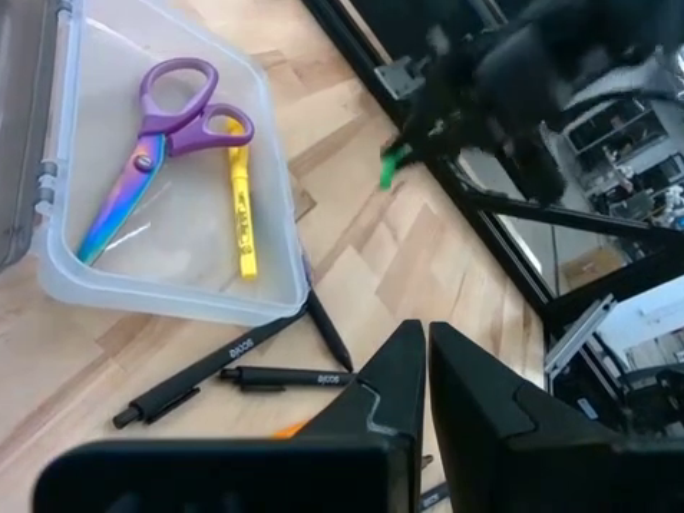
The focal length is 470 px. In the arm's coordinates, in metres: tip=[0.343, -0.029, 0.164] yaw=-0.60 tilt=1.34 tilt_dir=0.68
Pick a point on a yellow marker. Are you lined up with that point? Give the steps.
Yellow marker: at (240, 199)
Where the gripper would land, going straight down: (88, 510)
Error right in the image ≈ 0.000 m
Error up in the image ≈ 0.196 m
Image right, in the arm's axes = (cos(yaw), sin(yaw)) = (cos(-0.60), sin(-0.60)) = (0.825, -0.565)
Image up, in the arm's axes = (-sin(yaw), cos(yaw)) = (0.565, 0.825)
Move = error right · image right + error up · image up = 0.000 · (0.825, -0.565) + 0.196 · (0.565, 0.825) = (0.111, 0.162) m
Target = tip + move = (0.343, -0.029) + (0.111, 0.162) = (0.454, 0.133) m
Length of the move = √(0.111² + 0.162²) = 0.196 m
Lined up (within 0.02 m)? 0.196 ≥ 0.02, so no
